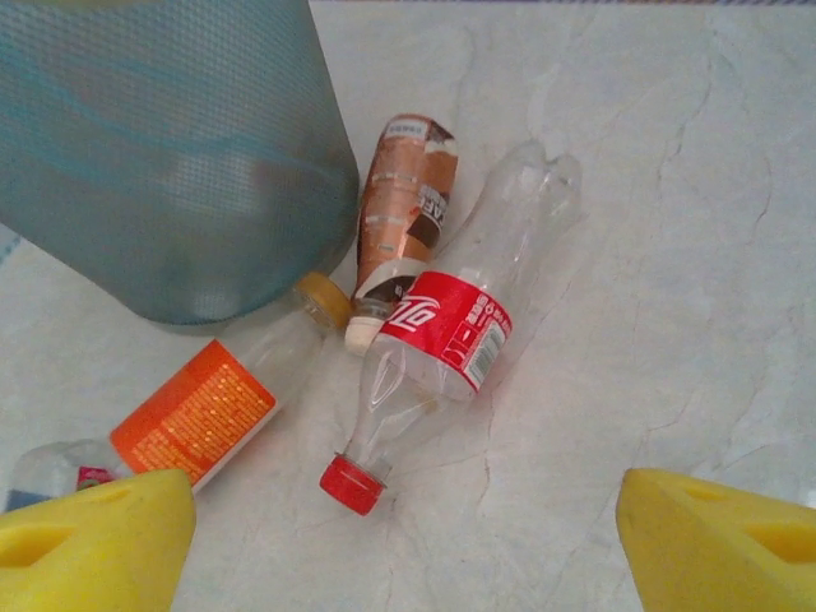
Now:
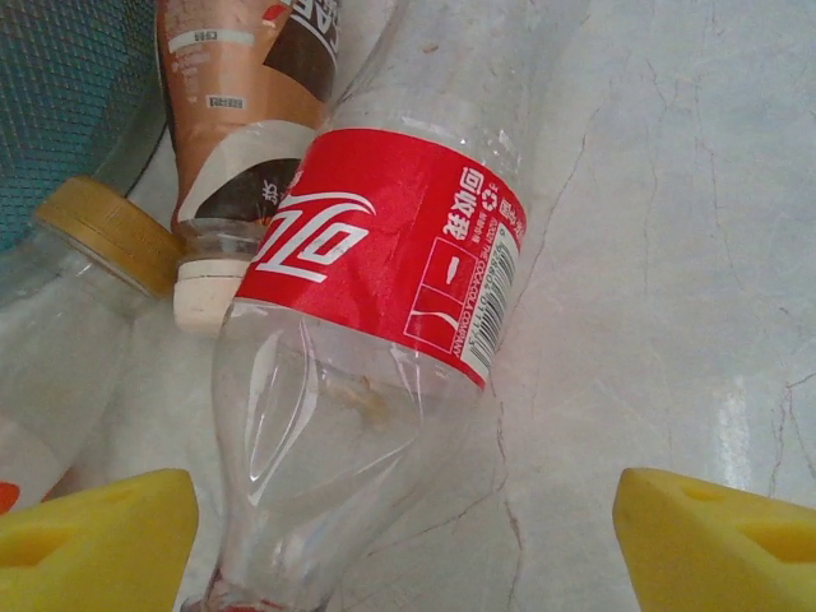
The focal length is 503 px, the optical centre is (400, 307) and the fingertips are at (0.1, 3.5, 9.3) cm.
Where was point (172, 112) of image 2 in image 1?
[360, 248]
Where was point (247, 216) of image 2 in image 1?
[386, 299]
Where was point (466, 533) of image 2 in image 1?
[462, 470]
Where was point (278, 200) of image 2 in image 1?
[401, 295]
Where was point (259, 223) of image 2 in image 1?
[391, 304]
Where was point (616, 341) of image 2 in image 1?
[561, 391]
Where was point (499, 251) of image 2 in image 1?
[490, 331]
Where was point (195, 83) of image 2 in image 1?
[373, 238]
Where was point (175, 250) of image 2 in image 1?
[350, 310]
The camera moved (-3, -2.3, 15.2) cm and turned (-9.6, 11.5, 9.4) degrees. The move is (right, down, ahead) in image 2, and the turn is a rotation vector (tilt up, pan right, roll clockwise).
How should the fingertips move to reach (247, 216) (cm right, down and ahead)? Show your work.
Match in image 1: (386, 299)
Lens distortion: small, but there's too little parallax to triangulate reliably
Depth by eye ~ 14.0 cm
Right of the camera = (x - centre x) * depth / focal length = (247 - 400) * 14.0 / 503 = -4.3 cm
Down from the camera = (y - centre y) * depth / focal length = (216 - 307) * 14.0 / 503 = -2.5 cm
From the fingertips = (right, down, depth) - fingertips = (-4.3, -2.5, 14.0) - (0.1, 3.5, 9.3) = (-4.4, -6.0, 4.7) cm
Between the fingers? no
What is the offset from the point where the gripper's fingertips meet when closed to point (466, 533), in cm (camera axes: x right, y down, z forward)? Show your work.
Match in image 1: (462, 470)
Lens distortion: small
With the camera's turn undone = (462, 470) rotated by (9.6, -11.5, -9.4) degrees = (378, 376)
Parallax in y = 376 - 533 = -157 px
Pixels from centre = 376 - 307 = 69 px
Depth = (focal length * move down - pixels from centre * move ahead) / parallax = (503 * (-2.3) - 69 * 15.2) / (-157) = (-1156.9 - 1048.8) / (-157) = -2205.7 / (-157) = 14.0 cm
Right of the camera = (x - centre x) * depth / focal length = (466 - 400) * 14.0 / 503 = 1.8 cm
Down from the camera = (y - centre y) * depth / focal length = (533 - 307) * 14.0 / 503 = 6.3 cm
From the fingertips = (right, down, depth) - fingertips = (1.8, 6.3, 14.0) - (0.1, 3.5, 9.3) = (1.7, 2.8, 4.7) cm
Between the fingers? no
